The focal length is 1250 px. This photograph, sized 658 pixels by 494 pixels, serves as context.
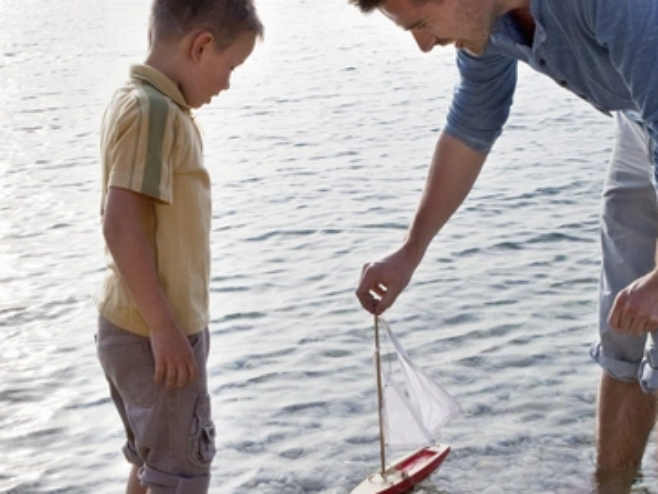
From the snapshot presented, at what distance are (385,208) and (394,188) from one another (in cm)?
100

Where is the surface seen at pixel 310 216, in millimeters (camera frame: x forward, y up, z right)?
(10908, 266, -155)

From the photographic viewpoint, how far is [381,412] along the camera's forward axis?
5.05 metres

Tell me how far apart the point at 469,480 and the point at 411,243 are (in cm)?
127

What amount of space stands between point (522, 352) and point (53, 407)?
2.56 m

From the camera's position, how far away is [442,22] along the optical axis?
3.61 m

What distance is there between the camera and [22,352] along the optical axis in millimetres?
7153

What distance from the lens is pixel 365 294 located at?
15.1 feet

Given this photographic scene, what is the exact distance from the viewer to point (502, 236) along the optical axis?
392 inches

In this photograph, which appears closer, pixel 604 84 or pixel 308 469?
pixel 604 84

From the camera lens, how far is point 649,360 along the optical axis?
4109mm

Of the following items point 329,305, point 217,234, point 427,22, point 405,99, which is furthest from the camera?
point 405,99

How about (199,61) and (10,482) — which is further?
(10,482)

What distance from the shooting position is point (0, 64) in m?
25.1

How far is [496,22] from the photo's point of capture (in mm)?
3773

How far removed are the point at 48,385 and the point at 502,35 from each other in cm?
370

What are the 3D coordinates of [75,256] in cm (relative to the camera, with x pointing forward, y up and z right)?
(949, -7, -189)

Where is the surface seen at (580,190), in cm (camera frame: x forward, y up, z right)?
(1204, 55, 243)

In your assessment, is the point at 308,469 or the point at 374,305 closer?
the point at 374,305

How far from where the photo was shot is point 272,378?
6.73m

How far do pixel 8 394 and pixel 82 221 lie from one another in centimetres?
442

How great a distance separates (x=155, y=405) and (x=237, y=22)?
123 centimetres

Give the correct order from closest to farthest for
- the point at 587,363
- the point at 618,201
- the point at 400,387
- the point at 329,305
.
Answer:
the point at 618,201 → the point at 400,387 → the point at 587,363 → the point at 329,305
